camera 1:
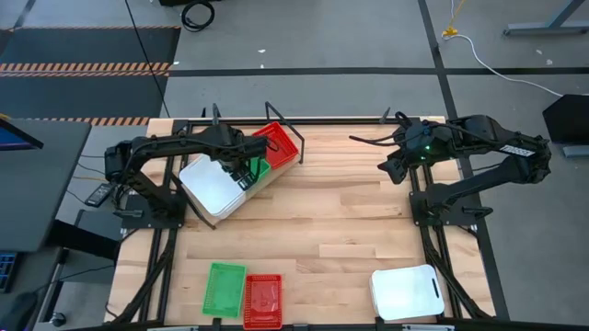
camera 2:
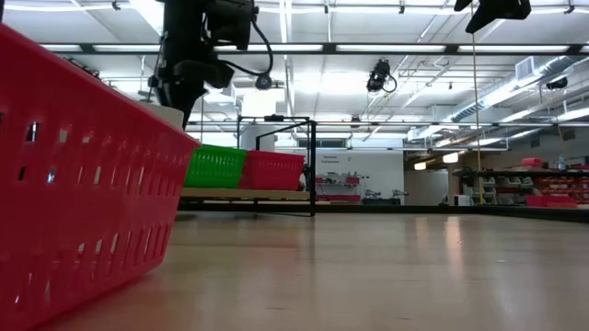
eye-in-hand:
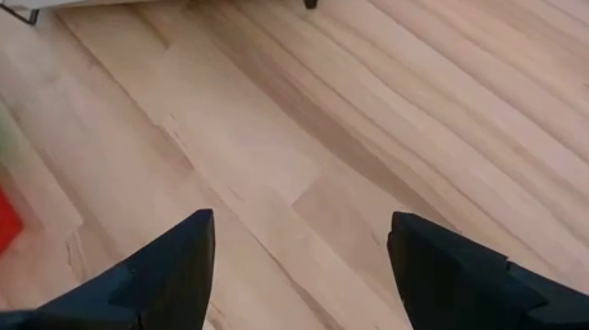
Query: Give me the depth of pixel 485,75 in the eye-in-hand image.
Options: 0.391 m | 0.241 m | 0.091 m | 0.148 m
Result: 0.391 m
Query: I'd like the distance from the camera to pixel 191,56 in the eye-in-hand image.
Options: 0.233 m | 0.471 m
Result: 0.471 m
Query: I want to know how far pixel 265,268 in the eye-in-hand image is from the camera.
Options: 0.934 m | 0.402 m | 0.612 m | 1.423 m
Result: 0.402 m
